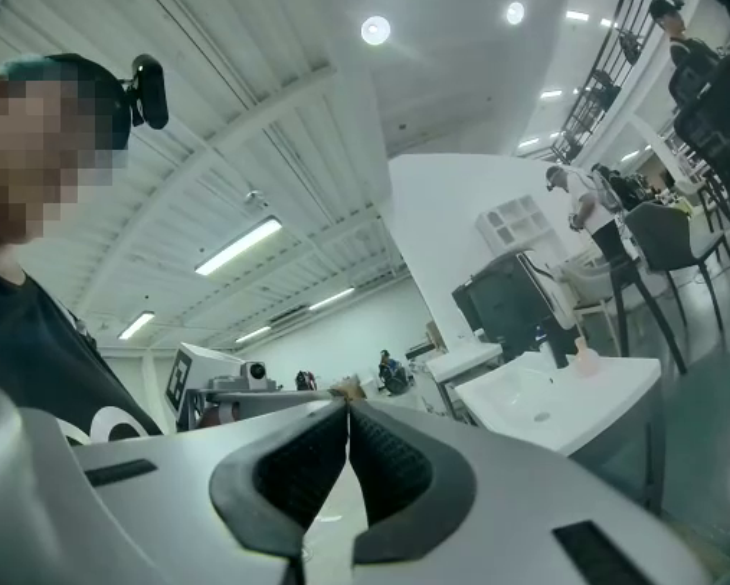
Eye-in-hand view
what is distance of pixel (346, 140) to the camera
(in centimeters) About 181.6 centimeters.
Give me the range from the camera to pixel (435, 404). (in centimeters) Roughly 210.0 centimeters from the viewpoint.
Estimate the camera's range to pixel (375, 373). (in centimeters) 485.6 centimeters, roughly.
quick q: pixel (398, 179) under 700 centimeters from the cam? Yes
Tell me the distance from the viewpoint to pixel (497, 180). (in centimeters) Looks like 306.1 centimeters.
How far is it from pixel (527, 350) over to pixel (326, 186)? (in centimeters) Roughly 252.5 centimeters in a straight line.
